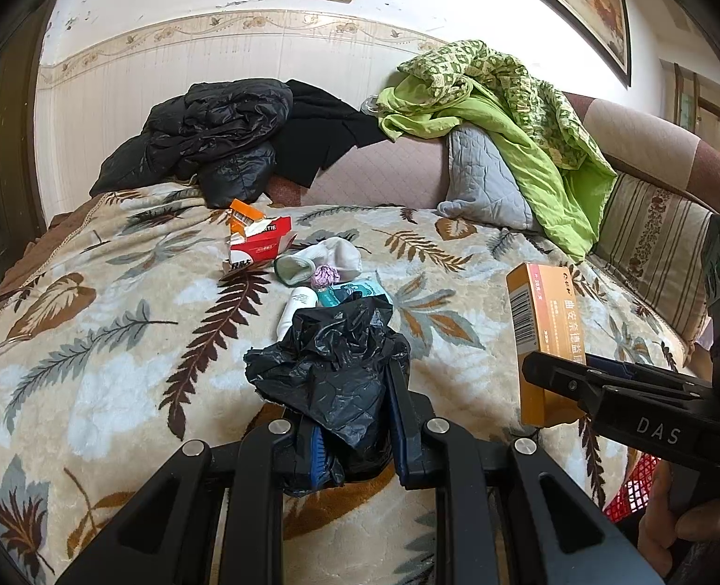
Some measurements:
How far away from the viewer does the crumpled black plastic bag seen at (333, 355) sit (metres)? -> I'd estimate 0.108 m.
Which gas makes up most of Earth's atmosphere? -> Nitrogen
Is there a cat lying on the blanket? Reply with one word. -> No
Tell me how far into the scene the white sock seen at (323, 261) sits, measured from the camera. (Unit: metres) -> 0.328 m from the camera.
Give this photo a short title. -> Grippers tidying a cluttered bed
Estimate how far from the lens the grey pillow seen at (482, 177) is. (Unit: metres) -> 0.627 m or so.
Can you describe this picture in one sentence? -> Black grippers hold a crumpled plastic bag and an orange box over a leaf-patterned blanket, with small items, dark clothing and green bedding further back.
